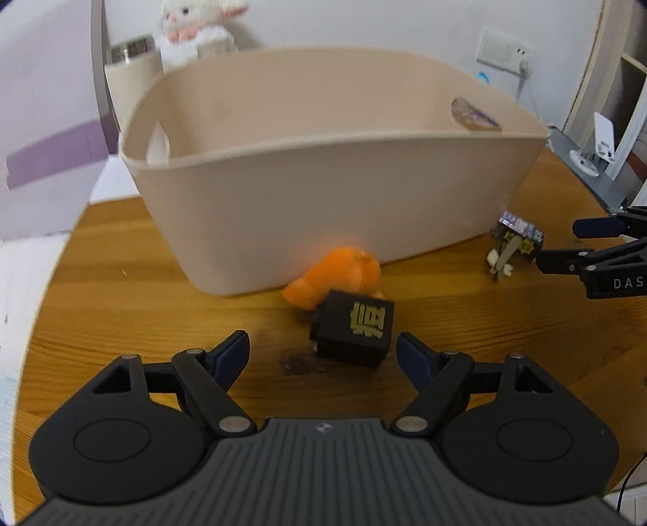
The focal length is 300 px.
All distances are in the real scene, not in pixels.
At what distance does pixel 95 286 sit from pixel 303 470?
24.4 centimetres

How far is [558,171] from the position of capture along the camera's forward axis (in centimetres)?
37.4

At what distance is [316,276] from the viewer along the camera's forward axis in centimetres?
17.6

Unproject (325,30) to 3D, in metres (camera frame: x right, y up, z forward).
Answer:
(0.002, 0.447, 0.453)

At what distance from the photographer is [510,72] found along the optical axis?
0.52 m

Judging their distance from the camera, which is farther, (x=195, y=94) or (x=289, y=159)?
(x=195, y=94)

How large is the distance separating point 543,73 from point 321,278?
32.48 inches

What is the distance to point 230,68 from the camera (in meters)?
0.23

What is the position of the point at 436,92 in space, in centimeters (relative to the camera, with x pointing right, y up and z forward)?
(12.7, 19.4, 28.5)

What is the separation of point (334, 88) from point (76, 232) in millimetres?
316

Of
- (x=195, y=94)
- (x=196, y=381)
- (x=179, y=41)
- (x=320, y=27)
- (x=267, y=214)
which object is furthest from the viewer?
(x=320, y=27)

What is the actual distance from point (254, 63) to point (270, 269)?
208 millimetres

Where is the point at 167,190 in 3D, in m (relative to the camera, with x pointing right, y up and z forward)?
(-0.067, 0.031, 0.113)

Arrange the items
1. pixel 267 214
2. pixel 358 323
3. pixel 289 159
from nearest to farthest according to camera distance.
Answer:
pixel 289 159, pixel 267 214, pixel 358 323

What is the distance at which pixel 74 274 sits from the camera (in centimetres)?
20.5

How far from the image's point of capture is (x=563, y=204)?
0.31 meters

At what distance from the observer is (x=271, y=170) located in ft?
0.39

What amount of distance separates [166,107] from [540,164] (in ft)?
1.69

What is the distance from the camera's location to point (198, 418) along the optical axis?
0.218 ft

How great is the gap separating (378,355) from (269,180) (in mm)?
108

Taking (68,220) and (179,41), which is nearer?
(179,41)

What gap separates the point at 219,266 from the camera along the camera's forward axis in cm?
16.2

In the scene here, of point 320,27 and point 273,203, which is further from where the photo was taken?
point 320,27
